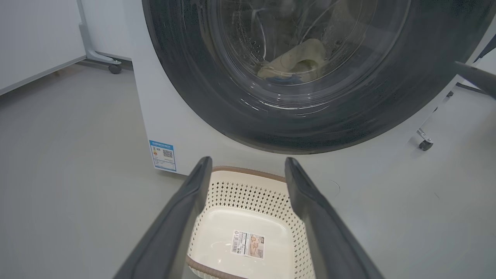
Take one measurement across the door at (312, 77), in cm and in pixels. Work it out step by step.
True size ≈ 44.7 cm
Endpoints: (168, 77), (453, 77)
Size in pixels = 453 - 168 = 285 px
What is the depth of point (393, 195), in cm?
68.3
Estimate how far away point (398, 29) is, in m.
0.28
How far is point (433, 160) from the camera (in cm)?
91.8
